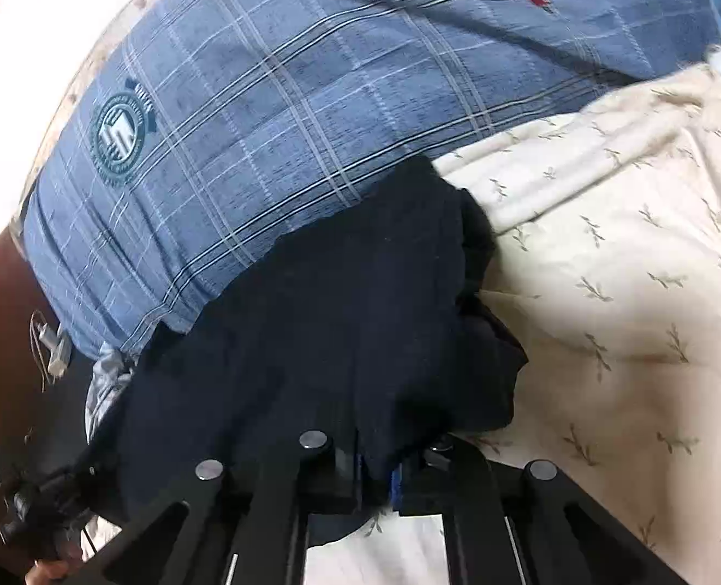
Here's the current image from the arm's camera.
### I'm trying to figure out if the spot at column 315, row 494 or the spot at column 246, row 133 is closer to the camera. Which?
the spot at column 315, row 494

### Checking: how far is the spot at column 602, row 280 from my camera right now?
17.3 centimetres

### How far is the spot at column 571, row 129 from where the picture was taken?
25.1 centimetres

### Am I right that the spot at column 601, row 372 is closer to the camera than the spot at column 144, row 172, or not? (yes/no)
yes

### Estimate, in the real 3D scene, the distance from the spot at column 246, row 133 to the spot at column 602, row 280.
39.0 centimetres

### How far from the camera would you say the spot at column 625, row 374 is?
13.6 centimetres

